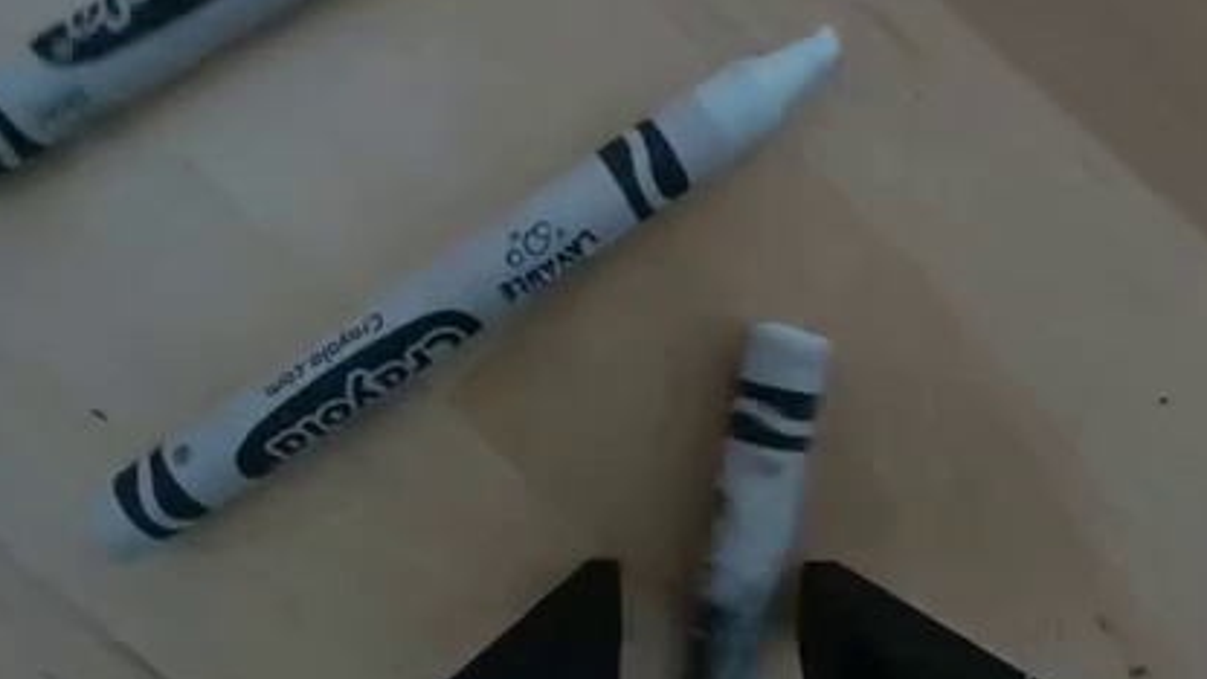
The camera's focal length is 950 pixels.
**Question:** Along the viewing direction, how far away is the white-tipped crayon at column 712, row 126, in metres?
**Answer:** 0.089

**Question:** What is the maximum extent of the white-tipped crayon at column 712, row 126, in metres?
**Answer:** 0.087

